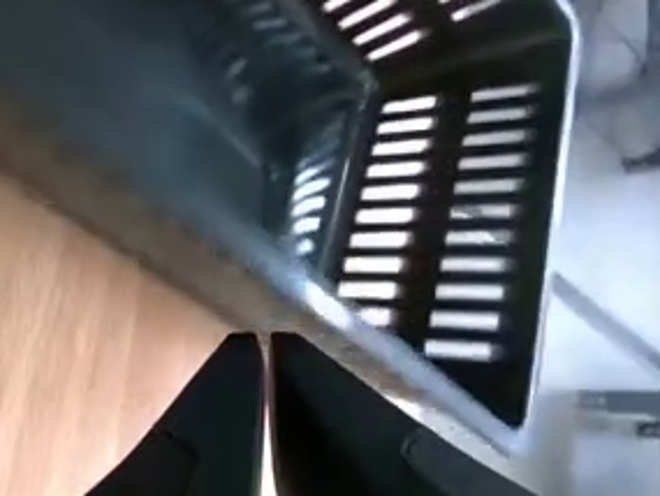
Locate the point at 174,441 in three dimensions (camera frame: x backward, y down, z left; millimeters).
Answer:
(-72, 19, 15)

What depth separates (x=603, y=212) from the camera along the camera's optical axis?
3019 mm

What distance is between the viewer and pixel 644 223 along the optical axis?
3.320 m

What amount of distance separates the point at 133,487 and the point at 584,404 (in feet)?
9.440

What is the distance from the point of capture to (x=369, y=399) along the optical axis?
8.6 centimetres

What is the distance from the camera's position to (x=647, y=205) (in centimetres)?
336.6

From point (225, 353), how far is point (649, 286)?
3438mm

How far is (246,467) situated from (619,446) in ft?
10.250

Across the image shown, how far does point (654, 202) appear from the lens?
3.414 m

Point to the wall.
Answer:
(288,307)

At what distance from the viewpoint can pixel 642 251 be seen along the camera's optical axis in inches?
128.41

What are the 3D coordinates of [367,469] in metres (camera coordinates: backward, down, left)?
(-0.069, 0.020, -0.003)

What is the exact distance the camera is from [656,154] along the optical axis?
3.414 meters

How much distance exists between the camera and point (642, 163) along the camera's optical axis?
333.0cm
